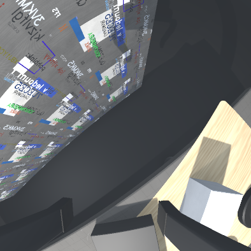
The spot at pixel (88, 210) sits 89.4 centimeters from the camera.
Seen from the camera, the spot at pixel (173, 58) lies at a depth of 99.9 centimeters.
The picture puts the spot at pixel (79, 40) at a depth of 29.9 centimeters.
